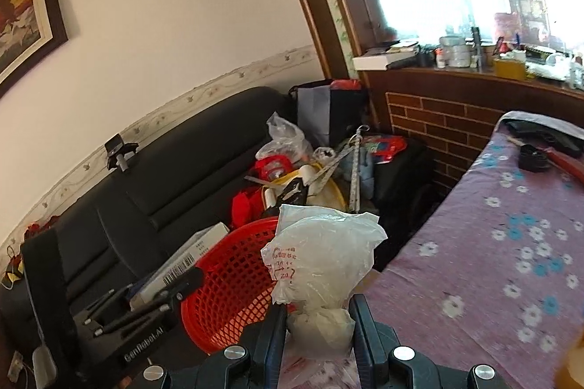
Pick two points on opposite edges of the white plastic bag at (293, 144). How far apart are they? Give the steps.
True span ≈ 16.9 cm
Edge pixels: (271, 137), (312, 151)
Span in pixels = √((312 − 271)² + (151 − 137)²) = 43 px
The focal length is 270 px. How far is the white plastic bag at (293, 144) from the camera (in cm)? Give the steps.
Distance from the camera = focal length × true span ÷ span in pixels = 270 × 16.9 ÷ 43 = 106.1 cm
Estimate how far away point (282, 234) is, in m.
0.113
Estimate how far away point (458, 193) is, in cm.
36.9
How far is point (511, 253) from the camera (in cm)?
26.1
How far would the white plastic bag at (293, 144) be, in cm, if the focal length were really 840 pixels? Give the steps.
Distance from the camera = focal length × true span ÷ span in pixels = 840 × 16.9 ÷ 43 = 330.1 cm
